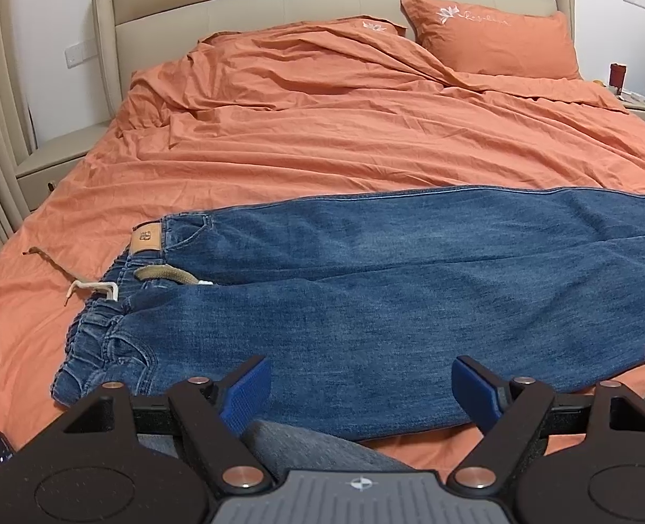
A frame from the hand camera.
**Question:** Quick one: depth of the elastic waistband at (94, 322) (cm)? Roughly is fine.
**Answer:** The camera is 35 centimetres from the elastic waistband at (94, 322).

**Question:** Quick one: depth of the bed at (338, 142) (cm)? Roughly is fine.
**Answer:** The camera is 74 centimetres from the bed at (338, 142).

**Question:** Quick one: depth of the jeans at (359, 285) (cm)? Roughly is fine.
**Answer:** The camera is 40 centimetres from the jeans at (359, 285).

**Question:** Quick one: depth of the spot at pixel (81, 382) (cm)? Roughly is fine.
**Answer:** The camera is 31 centimetres from the spot at pixel (81, 382).

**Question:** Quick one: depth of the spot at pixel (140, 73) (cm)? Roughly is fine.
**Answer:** The camera is 112 centimetres from the spot at pixel (140, 73).

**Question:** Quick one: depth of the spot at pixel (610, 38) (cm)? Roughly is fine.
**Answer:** The camera is 131 centimetres from the spot at pixel (610, 38).

